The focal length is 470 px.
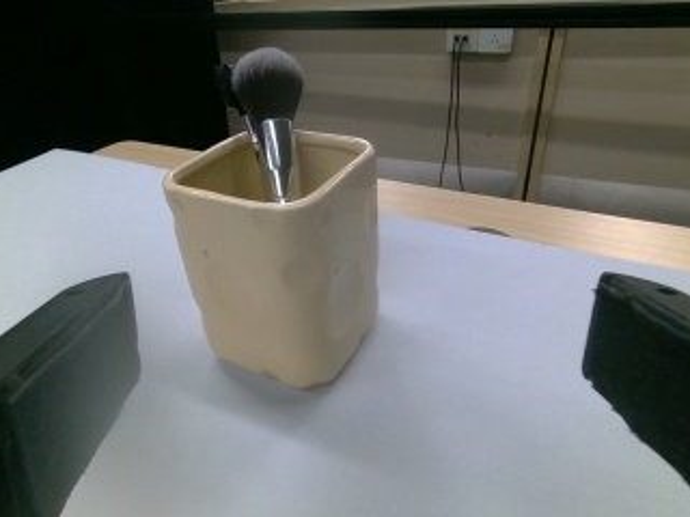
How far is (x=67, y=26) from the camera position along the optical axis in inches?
39.87

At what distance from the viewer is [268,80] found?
0.741 feet

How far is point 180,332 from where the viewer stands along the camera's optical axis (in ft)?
0.93

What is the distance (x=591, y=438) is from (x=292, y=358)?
13.8cm

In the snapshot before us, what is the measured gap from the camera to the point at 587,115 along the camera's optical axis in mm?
1273

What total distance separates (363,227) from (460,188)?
136.8 cm

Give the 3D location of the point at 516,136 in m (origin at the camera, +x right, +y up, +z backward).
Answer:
(0.491, 0.351, -1.373)

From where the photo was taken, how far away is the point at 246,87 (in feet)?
0.74

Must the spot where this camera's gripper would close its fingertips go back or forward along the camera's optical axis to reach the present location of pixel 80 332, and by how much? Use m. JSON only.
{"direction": "back", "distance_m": 0.045}

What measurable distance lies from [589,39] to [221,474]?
133.6 cm

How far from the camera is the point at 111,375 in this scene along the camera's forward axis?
76 millimetres

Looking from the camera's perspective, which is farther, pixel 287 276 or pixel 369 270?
pixel 369 270

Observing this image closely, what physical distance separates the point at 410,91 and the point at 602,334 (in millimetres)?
1438

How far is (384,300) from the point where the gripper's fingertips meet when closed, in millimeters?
188

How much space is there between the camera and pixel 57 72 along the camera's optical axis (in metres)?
1.01

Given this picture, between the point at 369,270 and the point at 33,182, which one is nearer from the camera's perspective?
the point at 369,270

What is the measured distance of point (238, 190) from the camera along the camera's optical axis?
0.25 m

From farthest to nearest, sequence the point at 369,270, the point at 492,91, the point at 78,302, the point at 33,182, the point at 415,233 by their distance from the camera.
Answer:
1. the point at 492,91
2. the point at 33,182
3. the point at 415,233
4. the point at 369,270
5. the point at 78,302

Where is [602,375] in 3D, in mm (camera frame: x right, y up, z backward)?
(47, -21, -88)

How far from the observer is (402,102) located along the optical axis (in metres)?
1.45

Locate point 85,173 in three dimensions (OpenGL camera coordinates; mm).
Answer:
(-295, 97, -511)

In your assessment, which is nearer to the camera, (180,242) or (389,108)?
(180,242)

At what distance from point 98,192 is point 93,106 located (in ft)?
2.65

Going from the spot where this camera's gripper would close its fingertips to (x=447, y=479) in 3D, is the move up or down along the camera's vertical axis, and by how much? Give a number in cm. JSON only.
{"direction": "down", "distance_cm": 8.5}

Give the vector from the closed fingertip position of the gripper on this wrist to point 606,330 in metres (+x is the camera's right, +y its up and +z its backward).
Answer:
(0.044, -0.005, 0.027)

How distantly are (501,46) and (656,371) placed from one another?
1.35m

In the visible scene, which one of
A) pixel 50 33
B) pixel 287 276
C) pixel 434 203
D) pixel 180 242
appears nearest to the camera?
pixel 287 276
